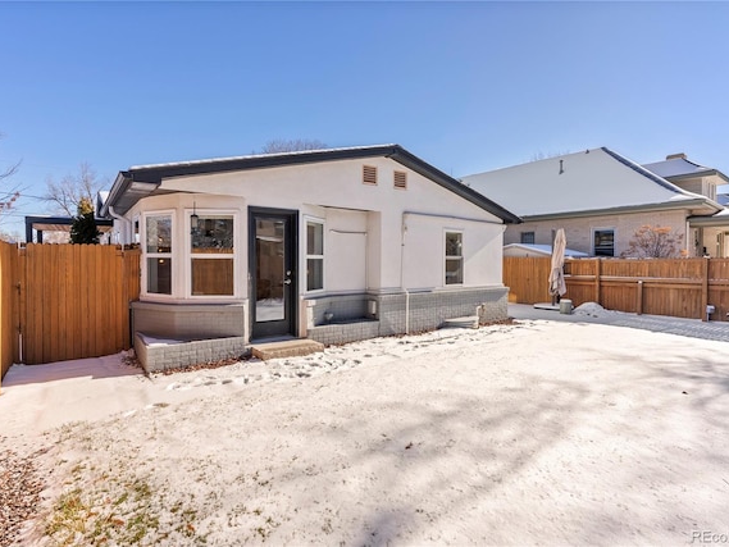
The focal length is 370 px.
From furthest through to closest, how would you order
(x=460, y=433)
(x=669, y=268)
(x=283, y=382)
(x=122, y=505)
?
(x=669, y=268)
(x=283, y=382)
(x=460, y=433)
(x=122, y=505)

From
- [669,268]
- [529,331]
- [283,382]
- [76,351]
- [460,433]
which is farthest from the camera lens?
[669,268]

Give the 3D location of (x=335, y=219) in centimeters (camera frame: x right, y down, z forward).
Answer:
(-66, -120, 831)

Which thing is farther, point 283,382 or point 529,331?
point 529,331

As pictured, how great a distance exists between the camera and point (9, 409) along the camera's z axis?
4.32 metres

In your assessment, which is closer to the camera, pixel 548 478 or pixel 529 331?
pixel 548 478

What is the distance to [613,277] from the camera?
507 inches

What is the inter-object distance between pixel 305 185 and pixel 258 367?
3610 millimetres

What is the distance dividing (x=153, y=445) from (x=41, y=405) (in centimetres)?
217

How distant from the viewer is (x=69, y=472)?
10.0 ft

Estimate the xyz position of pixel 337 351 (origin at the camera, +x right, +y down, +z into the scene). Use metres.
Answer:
(-0.52, 1.51, 7.17)

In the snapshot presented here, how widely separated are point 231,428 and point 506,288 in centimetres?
961

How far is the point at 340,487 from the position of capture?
9.22 ft

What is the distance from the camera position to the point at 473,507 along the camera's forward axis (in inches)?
101

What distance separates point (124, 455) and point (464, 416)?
3.34 metres

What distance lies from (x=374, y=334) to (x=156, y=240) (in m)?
4.78

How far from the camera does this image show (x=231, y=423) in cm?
396

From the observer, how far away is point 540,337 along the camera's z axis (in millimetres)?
8698

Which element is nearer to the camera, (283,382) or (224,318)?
(283,382)

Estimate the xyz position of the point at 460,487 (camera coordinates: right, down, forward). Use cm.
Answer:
(72, 162, 281)

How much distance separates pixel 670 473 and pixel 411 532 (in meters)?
2.28

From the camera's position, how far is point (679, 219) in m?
15.1

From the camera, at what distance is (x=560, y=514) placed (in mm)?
2505
